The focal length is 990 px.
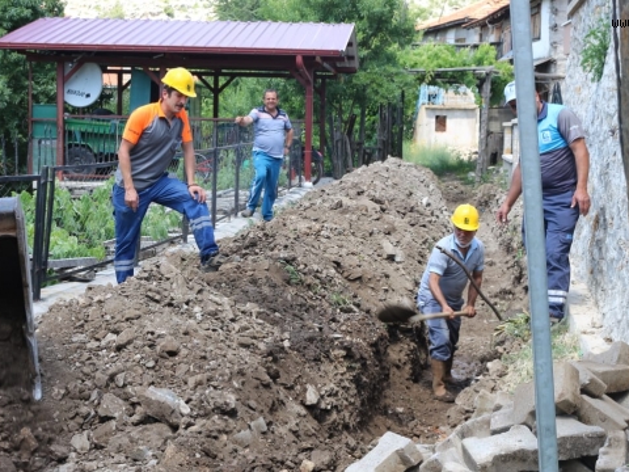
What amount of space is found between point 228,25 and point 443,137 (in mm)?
23227

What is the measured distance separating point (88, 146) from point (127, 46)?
2.32 m

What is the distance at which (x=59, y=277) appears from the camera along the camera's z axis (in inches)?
373

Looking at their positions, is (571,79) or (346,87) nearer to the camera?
(571,79)

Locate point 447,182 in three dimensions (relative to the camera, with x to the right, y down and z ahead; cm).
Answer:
(374, -149, 2765)

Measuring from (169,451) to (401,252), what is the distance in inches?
275

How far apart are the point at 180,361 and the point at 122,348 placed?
1.23ft

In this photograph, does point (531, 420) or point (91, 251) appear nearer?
point (531, 420)

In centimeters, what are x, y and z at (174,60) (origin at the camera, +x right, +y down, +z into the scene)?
(-303, -379, 2145)

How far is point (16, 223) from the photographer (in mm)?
5300

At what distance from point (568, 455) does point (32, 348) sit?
2914 millimetres

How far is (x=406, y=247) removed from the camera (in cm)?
1244

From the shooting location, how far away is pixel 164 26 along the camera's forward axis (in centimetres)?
2282

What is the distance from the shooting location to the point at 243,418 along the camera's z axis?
19.0 ft

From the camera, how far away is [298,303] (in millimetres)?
8191

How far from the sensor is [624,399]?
5383mm

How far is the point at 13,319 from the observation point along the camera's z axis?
579 centimetres

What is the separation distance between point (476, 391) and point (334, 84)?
785 inches

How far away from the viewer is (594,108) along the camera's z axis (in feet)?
32.7

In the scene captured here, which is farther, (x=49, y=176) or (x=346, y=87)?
(x=346, y=87)

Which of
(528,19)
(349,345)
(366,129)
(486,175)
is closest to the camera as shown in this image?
(528,19)

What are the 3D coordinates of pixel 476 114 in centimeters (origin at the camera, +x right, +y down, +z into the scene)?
(718, -538, 4362)

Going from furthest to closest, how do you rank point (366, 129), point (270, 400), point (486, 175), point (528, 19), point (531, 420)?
point (366, 129) → point (486, 175) → point (270, 400) → point (531, 420) → point (528, 19)
